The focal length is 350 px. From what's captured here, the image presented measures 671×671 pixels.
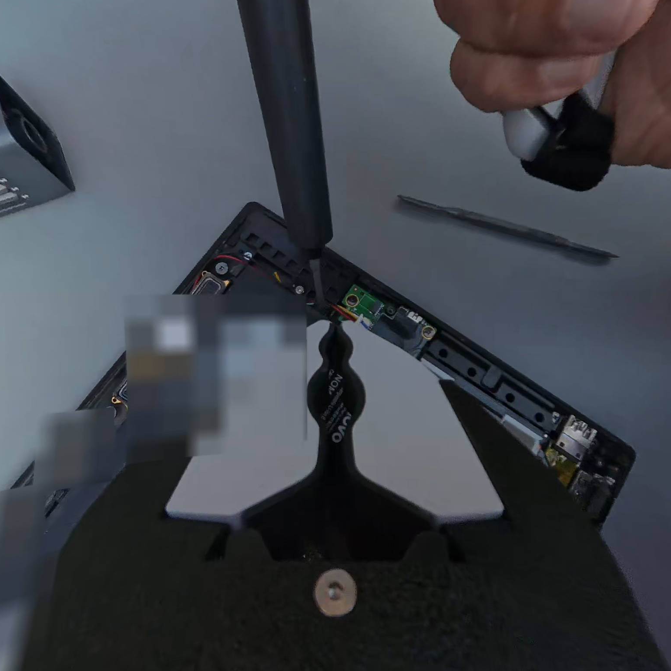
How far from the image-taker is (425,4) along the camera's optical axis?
8.65 inches

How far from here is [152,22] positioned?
0.208m

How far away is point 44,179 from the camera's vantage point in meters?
0.167

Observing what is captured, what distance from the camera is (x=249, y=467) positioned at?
0.070 metres

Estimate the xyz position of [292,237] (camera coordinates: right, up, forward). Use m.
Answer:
(-0.015, 0.034, 0.128)

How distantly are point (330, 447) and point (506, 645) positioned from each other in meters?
0.108

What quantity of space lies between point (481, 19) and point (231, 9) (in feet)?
0.620

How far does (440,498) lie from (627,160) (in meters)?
0.126

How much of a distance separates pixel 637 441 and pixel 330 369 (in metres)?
0.153

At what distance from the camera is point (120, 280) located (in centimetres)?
17.5

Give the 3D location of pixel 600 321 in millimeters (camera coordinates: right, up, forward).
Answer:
(136, 6, 178)

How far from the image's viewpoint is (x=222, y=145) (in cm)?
19.3

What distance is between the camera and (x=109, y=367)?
16.5cm

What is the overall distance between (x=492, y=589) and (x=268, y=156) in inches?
8.05

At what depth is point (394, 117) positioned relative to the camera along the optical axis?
7.95 inches

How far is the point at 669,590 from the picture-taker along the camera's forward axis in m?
0.150

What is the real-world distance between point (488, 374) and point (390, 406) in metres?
0.091

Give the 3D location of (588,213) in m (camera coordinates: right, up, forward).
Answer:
(0.138, 0.066, 0.192)
